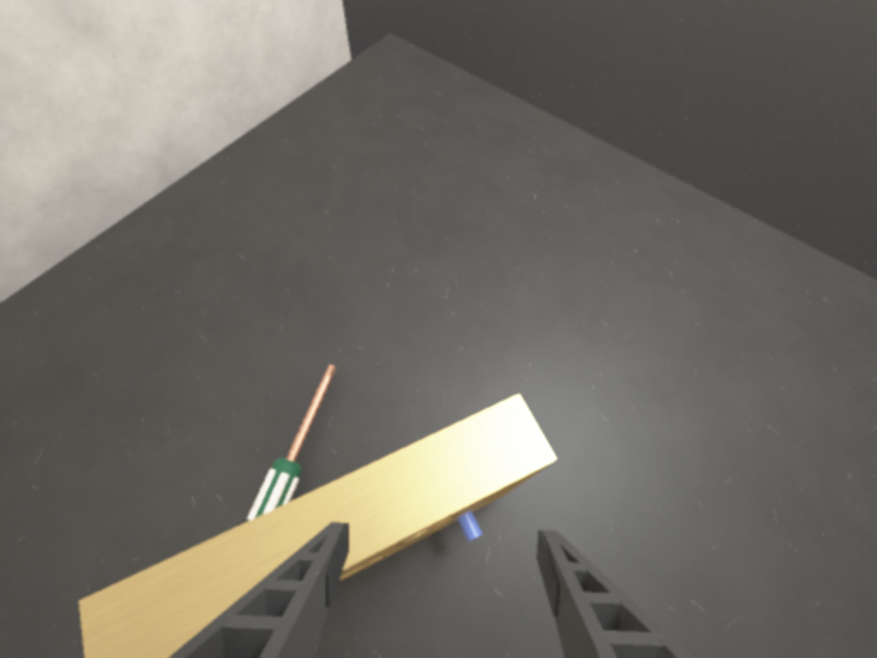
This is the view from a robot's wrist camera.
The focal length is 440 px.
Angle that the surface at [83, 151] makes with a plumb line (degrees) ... 0°
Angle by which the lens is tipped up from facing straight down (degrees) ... 27°
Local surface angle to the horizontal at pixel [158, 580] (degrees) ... 0°
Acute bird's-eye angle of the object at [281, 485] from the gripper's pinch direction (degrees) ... 75°
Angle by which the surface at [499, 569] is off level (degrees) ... 0°
